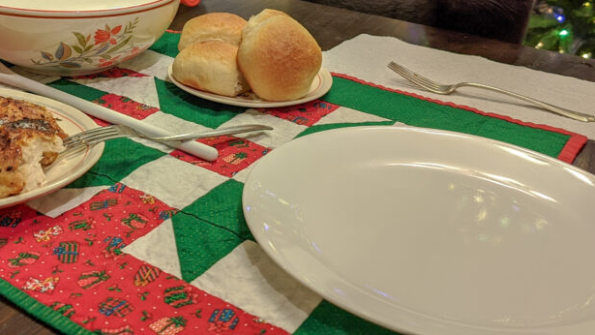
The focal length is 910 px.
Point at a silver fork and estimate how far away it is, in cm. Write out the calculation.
Location: (130, 132)
Edges: (64, 141), (270, 128)
Apparent size = √((270 − 64)² + (141 − 128)²) = 206 px
True size ≈ 16.0 cm
Distance = focal length × true size / apparent size = 910 × 16.0 / 206 = 70.7 cm
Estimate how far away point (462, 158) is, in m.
0.73
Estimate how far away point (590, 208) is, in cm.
66.6
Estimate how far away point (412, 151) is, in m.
0.73
